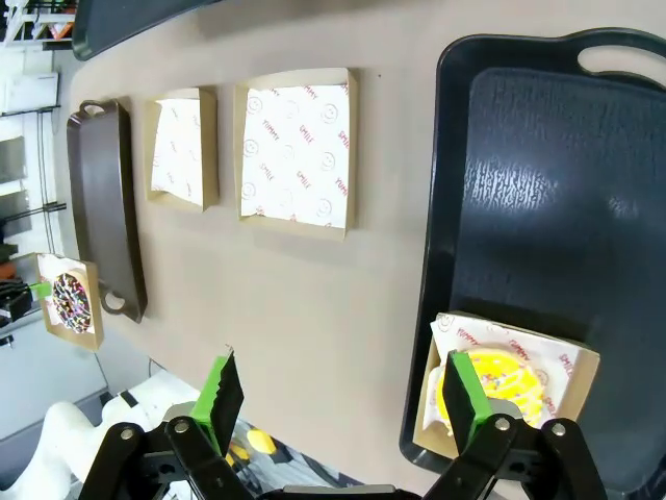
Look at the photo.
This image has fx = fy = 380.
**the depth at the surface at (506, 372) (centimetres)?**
26.0 centimetres from the camera.

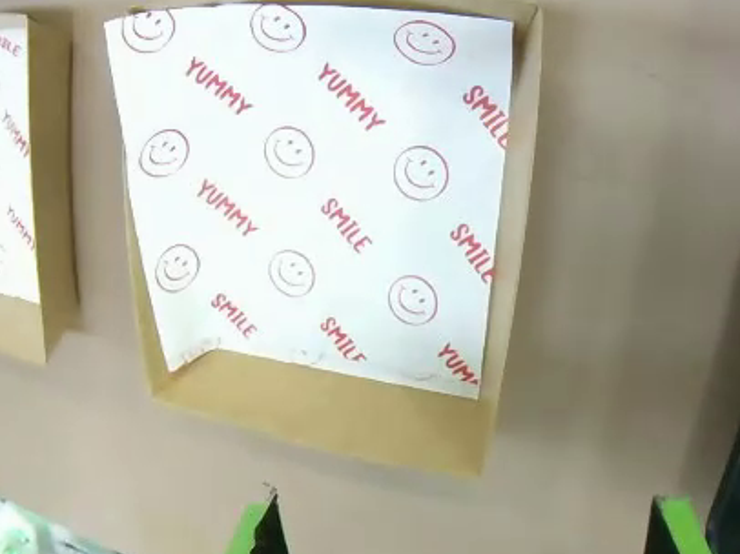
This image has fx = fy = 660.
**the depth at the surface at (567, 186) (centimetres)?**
19.5 centimetres from the camera.

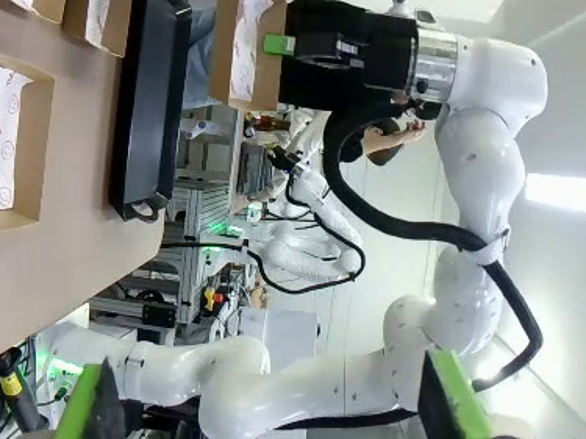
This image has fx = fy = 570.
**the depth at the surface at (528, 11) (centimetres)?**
388.7 centimetres from the camera.

